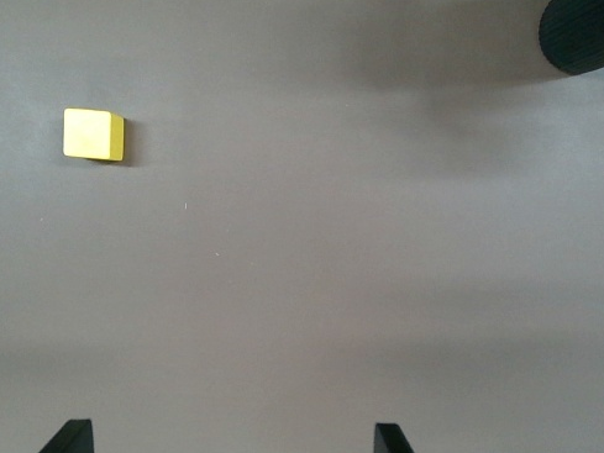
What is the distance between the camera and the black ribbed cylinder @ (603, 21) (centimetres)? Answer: Looks like 42.1 centimetres.
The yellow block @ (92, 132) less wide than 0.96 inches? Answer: No.
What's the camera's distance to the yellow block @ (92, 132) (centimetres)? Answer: Looks like 50.0 centimetres.
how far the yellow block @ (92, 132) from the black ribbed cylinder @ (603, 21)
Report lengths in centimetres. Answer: It comes to 49.6 centimetres.
